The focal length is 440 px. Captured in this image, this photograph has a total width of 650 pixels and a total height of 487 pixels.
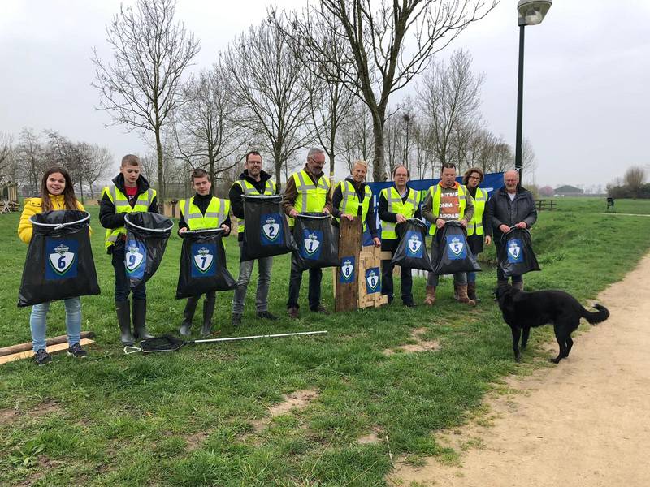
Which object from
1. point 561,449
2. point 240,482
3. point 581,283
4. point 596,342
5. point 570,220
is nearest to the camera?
point 240,482

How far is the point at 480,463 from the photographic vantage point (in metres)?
2.79

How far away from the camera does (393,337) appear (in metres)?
5.26

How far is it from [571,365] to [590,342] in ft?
3.12

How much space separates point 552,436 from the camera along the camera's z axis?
3.13 meters

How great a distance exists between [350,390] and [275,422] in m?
0.82

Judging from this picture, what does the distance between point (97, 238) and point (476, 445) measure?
17178mm

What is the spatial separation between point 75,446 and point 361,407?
199 cm

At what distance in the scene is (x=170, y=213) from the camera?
3016 cm

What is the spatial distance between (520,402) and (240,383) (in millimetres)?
2371

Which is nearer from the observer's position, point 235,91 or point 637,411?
point 637,411

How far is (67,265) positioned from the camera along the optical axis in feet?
13.5

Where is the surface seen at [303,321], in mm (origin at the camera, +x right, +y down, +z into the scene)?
(-287, 1035, 5867)

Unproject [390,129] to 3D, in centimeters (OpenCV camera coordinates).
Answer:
(485, -846, 3262)

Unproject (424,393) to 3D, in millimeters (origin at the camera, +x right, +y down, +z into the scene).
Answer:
(847, 1276, 3744)

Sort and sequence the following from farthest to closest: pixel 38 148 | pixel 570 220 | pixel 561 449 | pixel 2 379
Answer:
1. pixel 38 148
2. pixel 570 220
3. pixel 2 379
4. pixel 561 449

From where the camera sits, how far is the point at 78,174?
37.8 m

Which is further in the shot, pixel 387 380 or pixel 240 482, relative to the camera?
pixel 387 380

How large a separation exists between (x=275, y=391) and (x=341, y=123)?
19939 mm

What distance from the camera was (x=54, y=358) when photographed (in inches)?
171

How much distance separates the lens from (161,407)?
3355 millimetres

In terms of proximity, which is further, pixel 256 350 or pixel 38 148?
pixel 38 148

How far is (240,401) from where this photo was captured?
3482 mm
